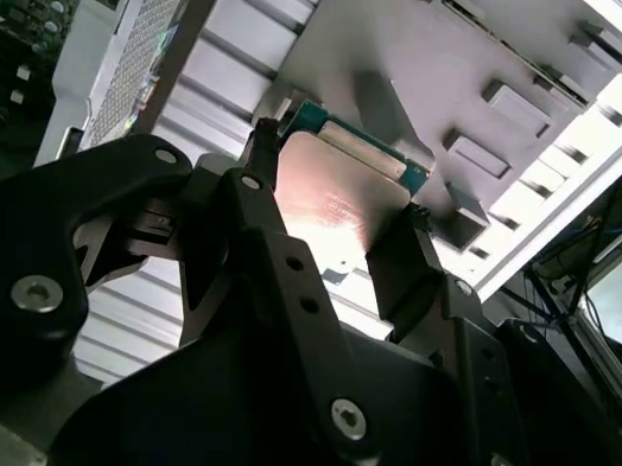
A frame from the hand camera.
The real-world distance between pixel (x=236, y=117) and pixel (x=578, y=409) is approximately 33.4 centimetres.
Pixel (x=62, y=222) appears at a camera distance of 7.5 centimetres.
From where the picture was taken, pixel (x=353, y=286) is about 47.7 centimetres away.
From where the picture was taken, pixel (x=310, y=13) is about 33.7 centimetres away.
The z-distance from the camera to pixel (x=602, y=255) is 121.0 centimetres.
